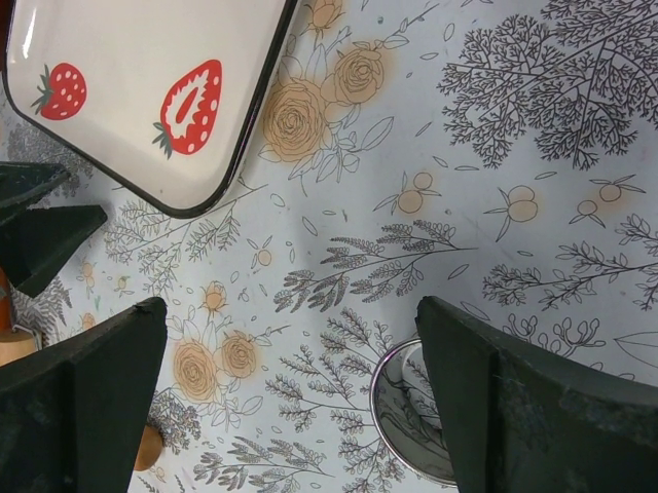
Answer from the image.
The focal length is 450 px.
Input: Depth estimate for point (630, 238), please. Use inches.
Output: 6.8 inches
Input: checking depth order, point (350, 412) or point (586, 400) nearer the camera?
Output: Point (586, 400)
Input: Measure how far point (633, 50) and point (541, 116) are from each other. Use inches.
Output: 1.4 inches
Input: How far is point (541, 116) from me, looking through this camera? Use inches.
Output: 7.2 inches
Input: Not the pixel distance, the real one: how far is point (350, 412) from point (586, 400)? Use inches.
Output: 7.1 inches
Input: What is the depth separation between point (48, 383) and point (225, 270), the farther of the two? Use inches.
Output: 7.5 inches
